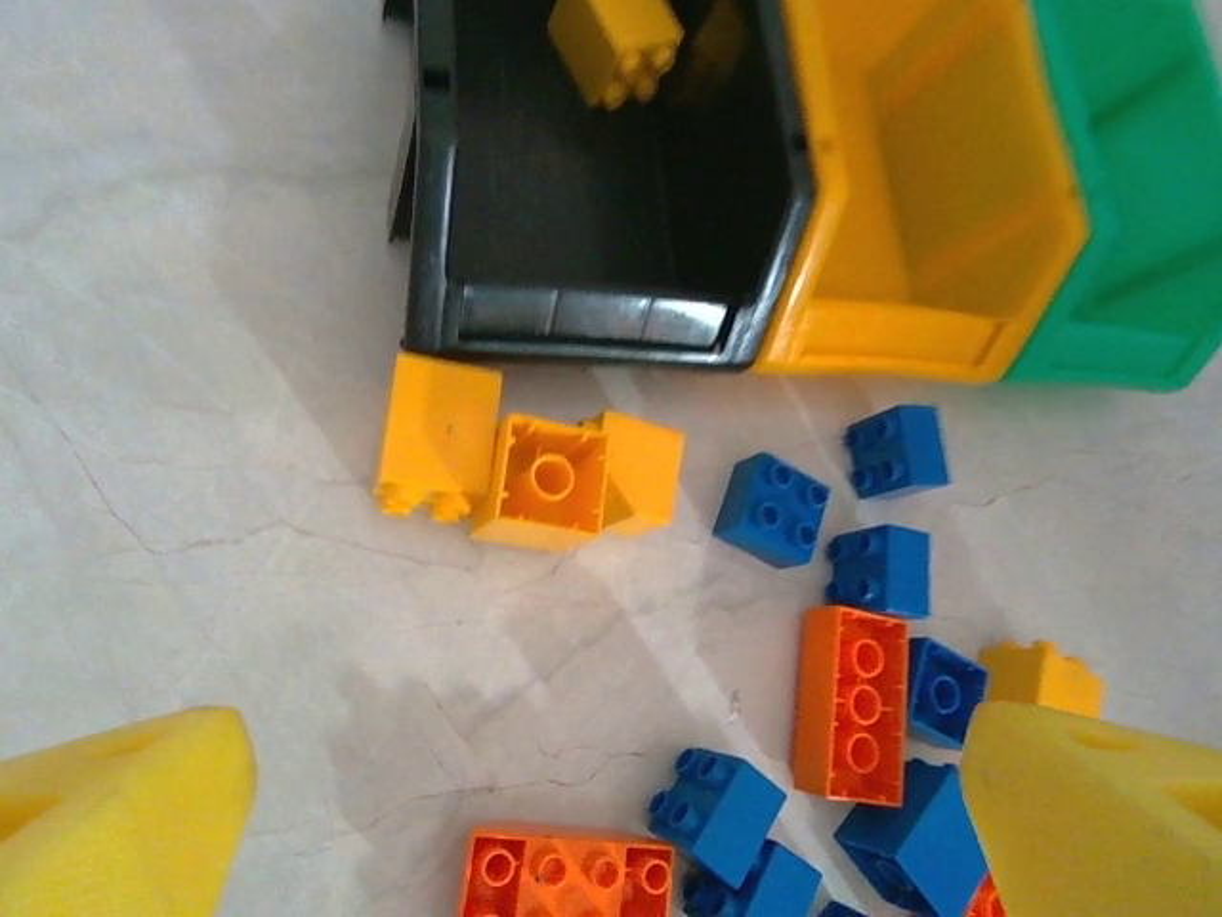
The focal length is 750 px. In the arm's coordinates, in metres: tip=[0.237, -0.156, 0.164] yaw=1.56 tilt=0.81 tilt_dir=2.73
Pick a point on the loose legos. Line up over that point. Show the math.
Loose legos: at (848, 698)
Spot straight below the gripper: (414, 705)
Offset right in the picture ≈ 0.144 m
Offset up in the picture ≈ 0.001 m
Picture right, in the arm's axes = (cos(yaw), sin(yaw)) = (cos(1.56), sin(1.56)) = (0.011, 1.000)
Picture up, in the arm's axes = (-sin(yaw), cos(yaw)) = (-1.000, 0.011)
Move = offset right × picture right + offset up × picture up = 0.144 × (0.011, 1.000) + 0.001 × (-1.000, 0.011) = (0.001, 0.144) m
Target = tip + move = (0.237, -0.156) + (0.001, 0.144) = (0.238, -0.012) m
Distance to move = √(0.001² + 0.144²) = 0.144 m
Lined up before moving (within 0.02 m)? 0.144 ≥ 0.02, so no
